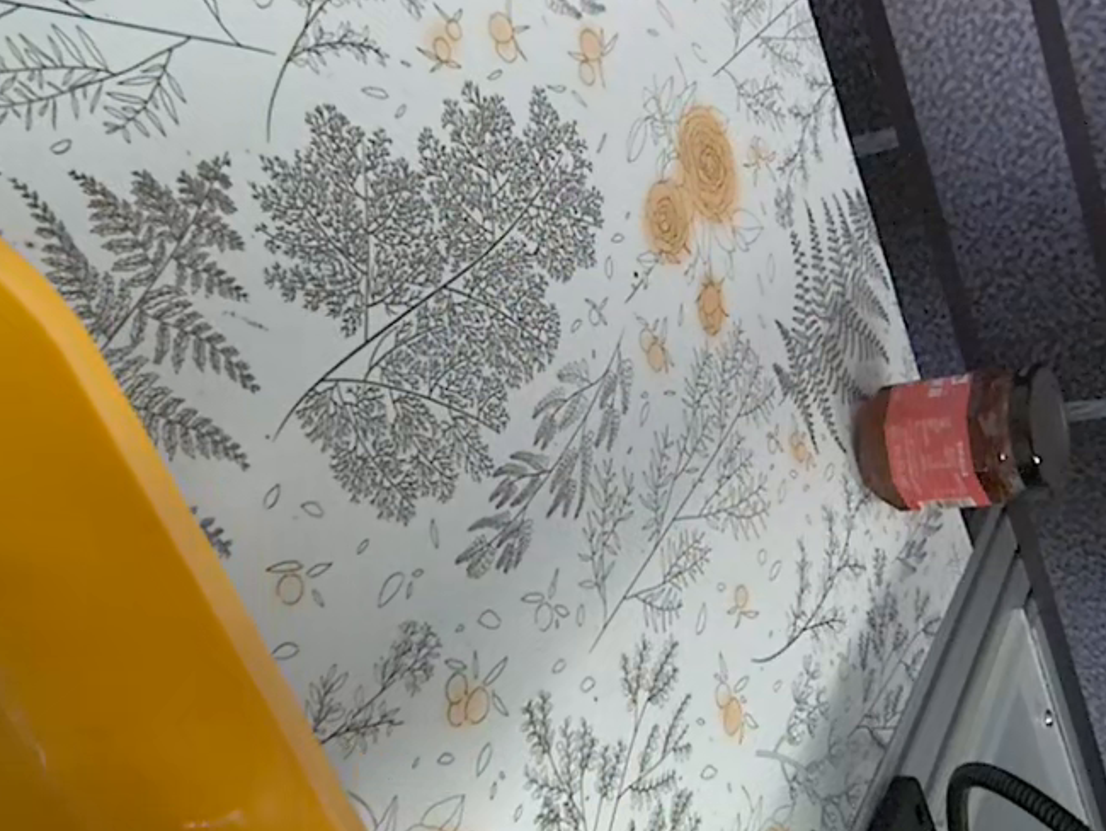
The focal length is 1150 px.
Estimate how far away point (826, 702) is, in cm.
49.0
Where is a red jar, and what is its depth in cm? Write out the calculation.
Pixel: (955, 438)
Endpoints: (858, 457), (1065, 425)
Apparent size = sqrt((1065 - 858)^2 + (457 - 425)^2) = 209 px
True size ≈ 9.1 cm
Distance from the camera = focal length * true size / apparent size = 1150 * 9.1 / 209 = 50.1 cm
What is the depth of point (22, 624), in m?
0.22
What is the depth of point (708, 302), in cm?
45.3
